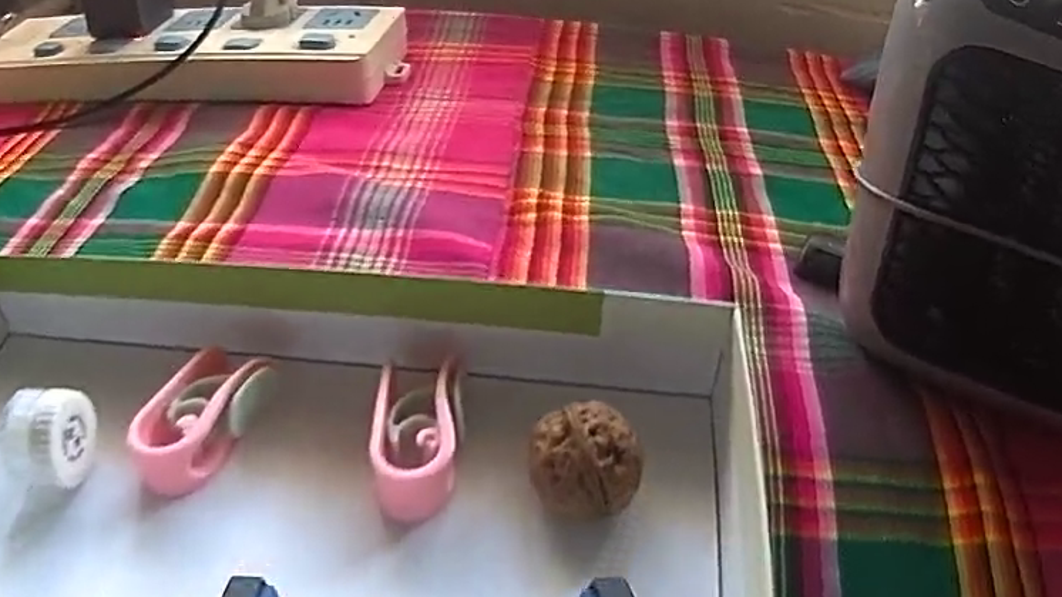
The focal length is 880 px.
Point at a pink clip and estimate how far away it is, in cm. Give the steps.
Pixel: (184, 432)
Opposite edges: (142, 479), (256, 359)
Span in the image = √((256 - 142)² + (479 - 359)²) = 166 px
Real span ≈ 4.6 cm
Distance from the camera = focal length × real span / span in the image = 880 × 4.6 / 166 = 24.4 cm
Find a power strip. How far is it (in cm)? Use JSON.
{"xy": [342, 53], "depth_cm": 39.3}
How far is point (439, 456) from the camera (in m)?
0.215
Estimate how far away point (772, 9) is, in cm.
49.7
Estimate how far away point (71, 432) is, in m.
0.227
